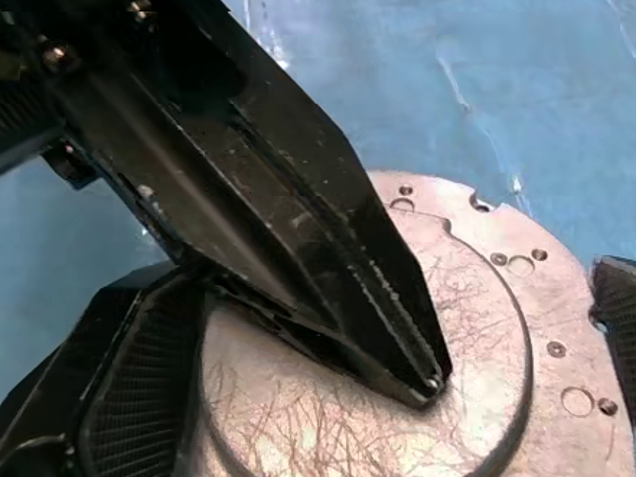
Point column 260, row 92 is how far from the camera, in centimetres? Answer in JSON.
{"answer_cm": 8.6}
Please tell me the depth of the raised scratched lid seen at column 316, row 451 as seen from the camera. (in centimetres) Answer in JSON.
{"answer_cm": 7.8}
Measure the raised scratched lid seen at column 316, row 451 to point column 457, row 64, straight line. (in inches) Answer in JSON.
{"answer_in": 6.5}
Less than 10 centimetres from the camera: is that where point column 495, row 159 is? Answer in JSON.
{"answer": false}
